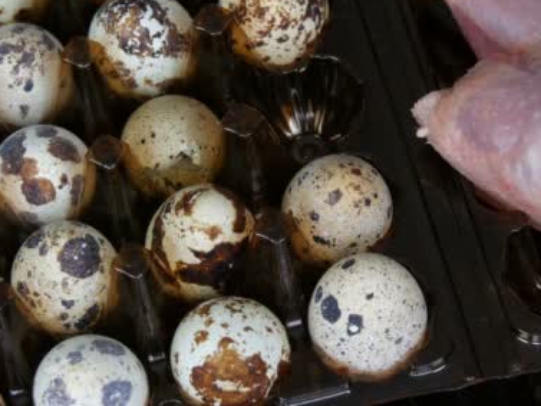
[INFO] true width of the speckled quail egg at (368, 317): 2.5 cm
[INFO] depth to the speckled quail egg at (368, 317): 44.9 cm
